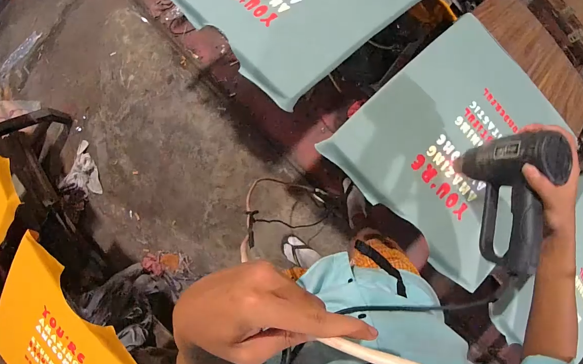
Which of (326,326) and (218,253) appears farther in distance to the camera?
(218,253)

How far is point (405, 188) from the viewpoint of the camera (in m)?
0.503

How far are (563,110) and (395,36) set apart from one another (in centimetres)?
58.2

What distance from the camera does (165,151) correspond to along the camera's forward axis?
1455mm

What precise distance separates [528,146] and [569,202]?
0.093m

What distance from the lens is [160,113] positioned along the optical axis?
145.3cm

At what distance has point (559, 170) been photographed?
0.258 meters

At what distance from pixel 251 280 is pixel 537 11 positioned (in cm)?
90.0

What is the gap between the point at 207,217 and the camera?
4.730 feet

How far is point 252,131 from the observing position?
56.87 inches

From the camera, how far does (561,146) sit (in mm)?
257

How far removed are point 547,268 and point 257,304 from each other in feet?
1.180

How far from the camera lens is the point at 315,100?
4.719 feet

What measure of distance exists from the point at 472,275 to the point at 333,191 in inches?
35.88

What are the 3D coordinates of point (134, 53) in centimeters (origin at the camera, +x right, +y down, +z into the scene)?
(-90.6, -70.3, 148.7)

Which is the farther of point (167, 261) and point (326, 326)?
point (167, 261)

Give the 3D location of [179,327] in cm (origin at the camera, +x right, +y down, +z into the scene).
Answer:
(-9.5, 11.4, 22.2)

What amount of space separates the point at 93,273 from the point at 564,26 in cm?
179.4

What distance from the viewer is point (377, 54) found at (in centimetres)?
93.4

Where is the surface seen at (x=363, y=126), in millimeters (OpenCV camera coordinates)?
(121, -95, 514)
